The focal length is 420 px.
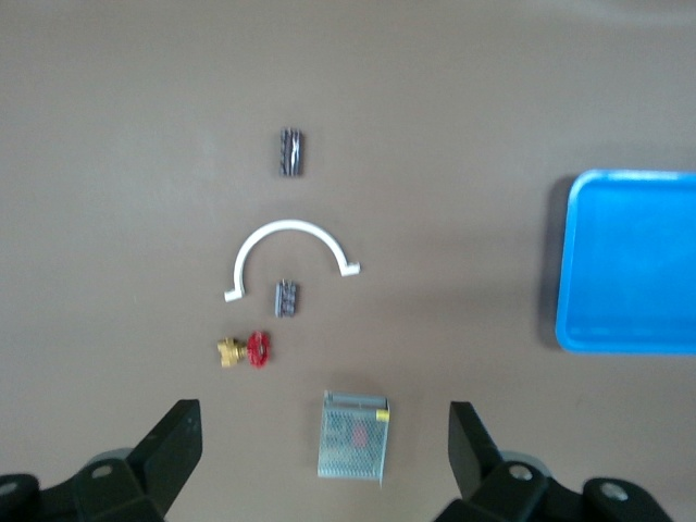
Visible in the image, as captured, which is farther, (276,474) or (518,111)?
(276,474)

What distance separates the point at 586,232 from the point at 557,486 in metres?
0.606

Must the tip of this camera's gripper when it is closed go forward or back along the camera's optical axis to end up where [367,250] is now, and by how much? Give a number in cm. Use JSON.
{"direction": "forward", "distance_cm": 45.9}

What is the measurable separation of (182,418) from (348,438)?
537 millimetres

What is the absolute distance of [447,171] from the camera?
60.9 centimetres

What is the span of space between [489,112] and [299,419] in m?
0.540

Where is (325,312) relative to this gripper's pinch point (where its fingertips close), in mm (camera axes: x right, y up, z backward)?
(-28, -8, -471)

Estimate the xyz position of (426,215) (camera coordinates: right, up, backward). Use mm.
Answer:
(110, 73, -618)

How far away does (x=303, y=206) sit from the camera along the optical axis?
0.613 metres

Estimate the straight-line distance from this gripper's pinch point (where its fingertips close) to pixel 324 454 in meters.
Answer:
0.517

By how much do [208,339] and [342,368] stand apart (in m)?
0.208

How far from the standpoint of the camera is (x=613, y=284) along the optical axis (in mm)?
635

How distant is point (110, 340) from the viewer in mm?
636

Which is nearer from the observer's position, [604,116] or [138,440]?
[604,116]

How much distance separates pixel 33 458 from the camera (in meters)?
0.660

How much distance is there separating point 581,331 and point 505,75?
395 mm

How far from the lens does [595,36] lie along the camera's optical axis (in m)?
0.587

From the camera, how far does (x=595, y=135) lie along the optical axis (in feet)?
1.987

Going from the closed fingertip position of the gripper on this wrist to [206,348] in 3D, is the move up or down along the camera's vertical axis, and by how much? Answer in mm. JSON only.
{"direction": "down", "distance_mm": 64}

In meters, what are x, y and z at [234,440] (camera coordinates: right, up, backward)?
(-0.185, -0.277, -0.662)

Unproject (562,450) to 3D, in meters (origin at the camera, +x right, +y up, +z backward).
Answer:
(0.340, -0.298, -0.673)

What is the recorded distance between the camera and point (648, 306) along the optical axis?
640mm

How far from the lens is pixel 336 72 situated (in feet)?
1.929

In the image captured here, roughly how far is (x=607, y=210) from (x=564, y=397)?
0.970ft
